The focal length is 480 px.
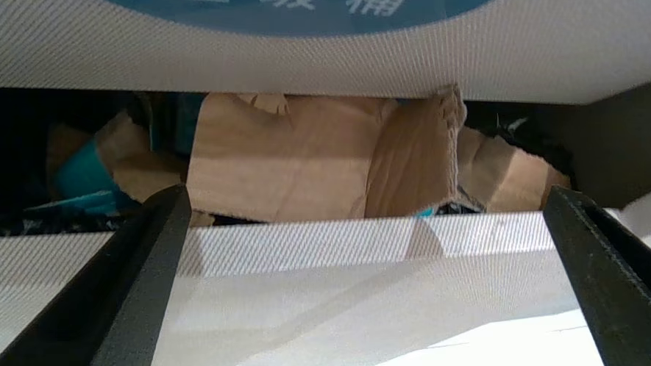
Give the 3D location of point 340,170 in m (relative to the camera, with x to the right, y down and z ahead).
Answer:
(0.006, -0.005, 0.210)

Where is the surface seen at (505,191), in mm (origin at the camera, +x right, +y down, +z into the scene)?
(82, 4, 218)

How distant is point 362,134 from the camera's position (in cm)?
21.4

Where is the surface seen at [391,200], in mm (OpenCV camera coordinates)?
(27, 7, 193)

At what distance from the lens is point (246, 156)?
197 mm

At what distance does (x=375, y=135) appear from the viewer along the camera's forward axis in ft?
0.709

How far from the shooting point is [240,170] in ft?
0.643

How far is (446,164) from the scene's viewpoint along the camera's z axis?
170 mm

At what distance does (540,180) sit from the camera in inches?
8.83

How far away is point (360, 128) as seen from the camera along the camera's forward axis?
0.702 feet

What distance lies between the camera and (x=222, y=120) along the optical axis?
0.642 ft

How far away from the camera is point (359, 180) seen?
0.693ft
